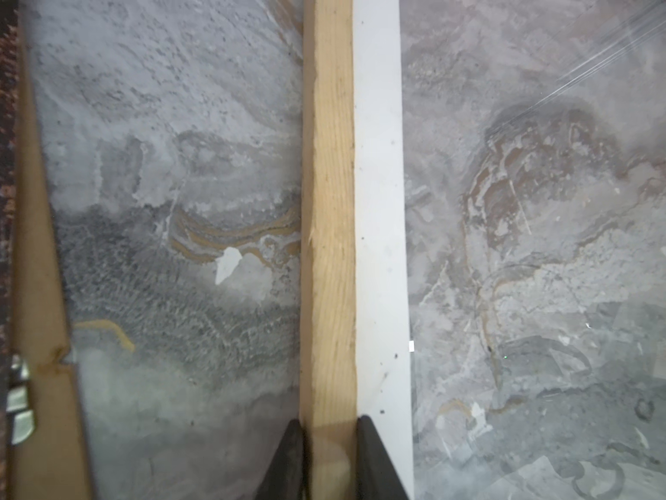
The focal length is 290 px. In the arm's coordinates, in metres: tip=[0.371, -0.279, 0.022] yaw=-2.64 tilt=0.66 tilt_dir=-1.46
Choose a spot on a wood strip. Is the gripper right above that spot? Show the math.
Wood strip: pixel (327, 244)
Where the gripper would land: (326, 437)
Offset right in the picture ≈ -0.002 m
Offset up in the picture ≈ 0.057 m
Picture right, in the arm's axes = (cos(yaw), sin(yaw)) = (cos(-2.64), sin(-2.64)) = (-0.877, -0.481)
Picture up, in the arm's axes = (-sin(yaw), cos(yaw)) = (0.481, -0.877)
Move = offset right * picture right + offset up * picture up = -0.002 * (-0.877, -0.481) + 0.057 * (0.481, -0.877) = (0.029, -0.049) m
Target = tip + move = (0.371, -0.279) + (0.029, -0.049) = (0.400, -0.328) m
Distance to move = sqrt(0.029^2 + (-0.049)^2) = 0.057 m
Lined up (within 0.02 m)? 0.057 >= 0.02, so no
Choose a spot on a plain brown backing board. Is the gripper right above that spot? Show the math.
Plain brown backing board: pixel (50, 490)
Where the gripper would land: (326, 437)
Offset right in the picture ≈ -0.078 m
Offset up in the picture ≈ -0.009 m
Picture right, in the arm's axes = (cos(yaw), sin(yaw)) = (cos(-2.64), sin(-2.64)) = (-0.877, -0.481)
Picture up, in the arm's axes = (-sin(yaw), cos(yaw)) = (0.481, -0.877)
Move = offset right * picture right + offset up * picture up = -0.078 * (-0.877, -0.481) + (-0.009) * (0.481, -0.877) = (0.064, 0.045) m
Target = tip + move = (0.371, -0.279) + (0.064, 0.045) = (0.435, -0.234) m
Distance to move = sqrt(0.064^2 + 0.045^2) = 0.078 m
Lined up (within 0.02 m)? 0.078 >= 0.02, so no
